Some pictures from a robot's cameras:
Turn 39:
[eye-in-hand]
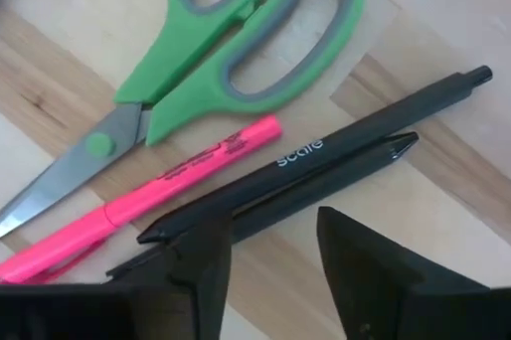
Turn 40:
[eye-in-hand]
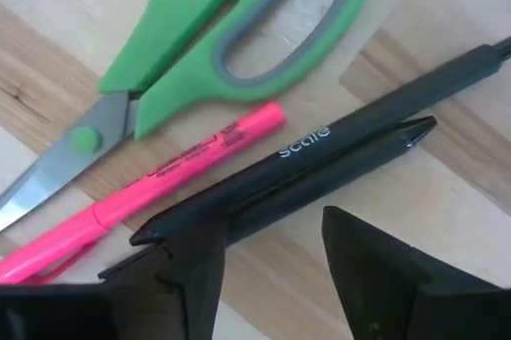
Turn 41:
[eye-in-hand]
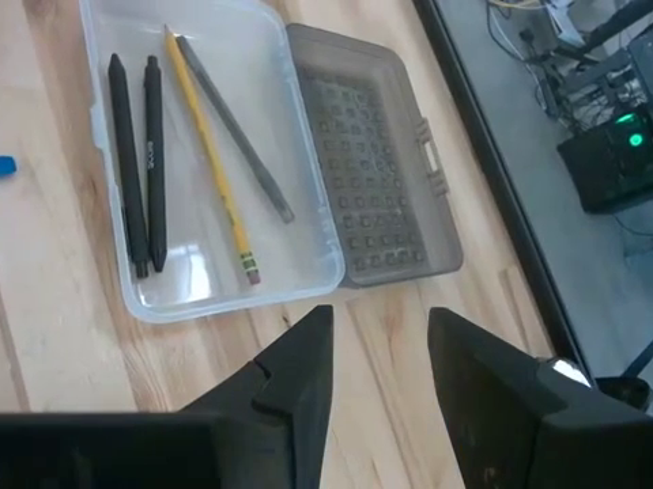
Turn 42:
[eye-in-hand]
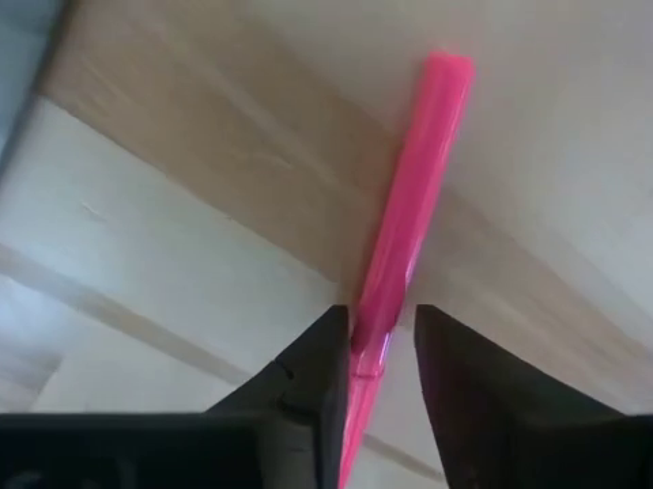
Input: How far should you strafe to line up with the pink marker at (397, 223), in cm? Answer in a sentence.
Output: I need to move sideways to line up with the pink marker at (397, 223), and the move is 0.2 centimetres right.
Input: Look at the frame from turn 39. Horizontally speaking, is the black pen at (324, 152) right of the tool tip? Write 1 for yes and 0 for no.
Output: 1
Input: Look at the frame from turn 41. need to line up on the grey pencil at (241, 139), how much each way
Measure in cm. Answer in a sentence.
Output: Aiming the tool tip at the grey pencil at (241, 139) without moving forward requires 8.1 centimetres left and 1.8 centimetres up.
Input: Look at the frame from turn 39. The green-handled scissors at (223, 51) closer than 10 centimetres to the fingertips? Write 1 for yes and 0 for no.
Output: 1
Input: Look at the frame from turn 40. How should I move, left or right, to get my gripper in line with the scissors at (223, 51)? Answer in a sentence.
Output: Measured against the claw, the scissors at (223, 51) lies left.
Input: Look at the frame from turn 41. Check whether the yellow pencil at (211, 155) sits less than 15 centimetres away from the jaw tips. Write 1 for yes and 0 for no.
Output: 0
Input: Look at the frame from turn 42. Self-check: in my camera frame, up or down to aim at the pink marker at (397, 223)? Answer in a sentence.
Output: To face the pink marker at (397, 223) head-on, the arm should shift in its camera frame up.
